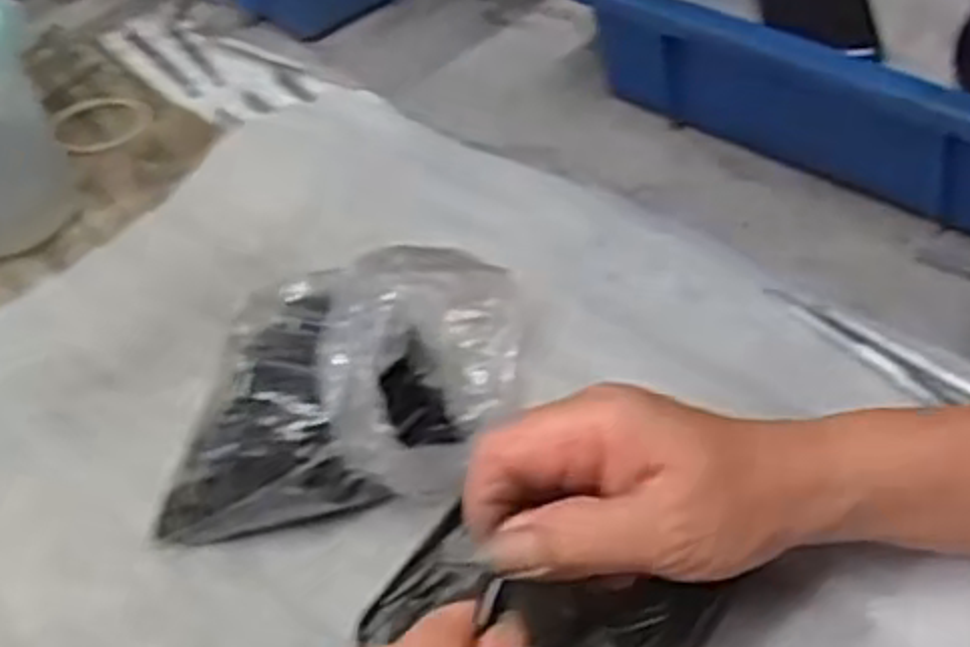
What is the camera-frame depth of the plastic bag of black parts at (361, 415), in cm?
43.5
